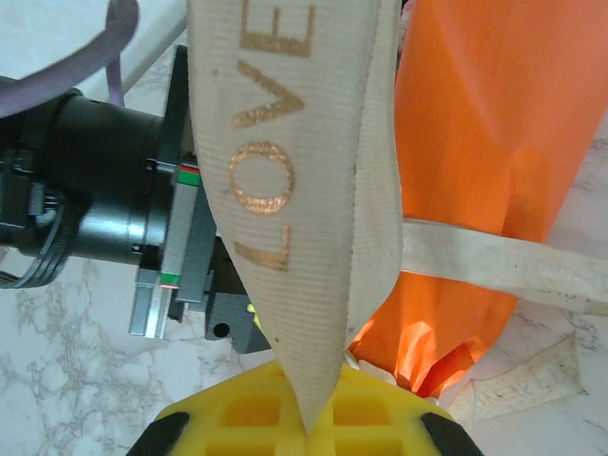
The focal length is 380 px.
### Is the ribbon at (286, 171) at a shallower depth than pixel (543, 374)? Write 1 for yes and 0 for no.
1

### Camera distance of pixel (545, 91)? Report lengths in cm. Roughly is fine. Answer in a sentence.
Pixel (545, 91) is at a depth of 20 cm.

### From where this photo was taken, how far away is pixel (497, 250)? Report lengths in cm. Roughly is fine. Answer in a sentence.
Pixel (497, 250) is at a depth of 18 cm.

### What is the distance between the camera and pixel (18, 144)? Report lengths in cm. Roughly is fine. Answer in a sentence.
Pixel (18, 144) appears at a camera distance of 11 cm.

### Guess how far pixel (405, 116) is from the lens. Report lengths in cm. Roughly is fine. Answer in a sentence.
Pixel (405, 116) has a depth from the camera of 20 cm.

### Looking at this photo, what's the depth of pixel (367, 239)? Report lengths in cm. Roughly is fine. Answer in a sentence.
Pixel (367, 239) sits 7 cm from the camera.

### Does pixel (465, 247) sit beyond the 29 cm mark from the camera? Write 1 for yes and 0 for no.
0

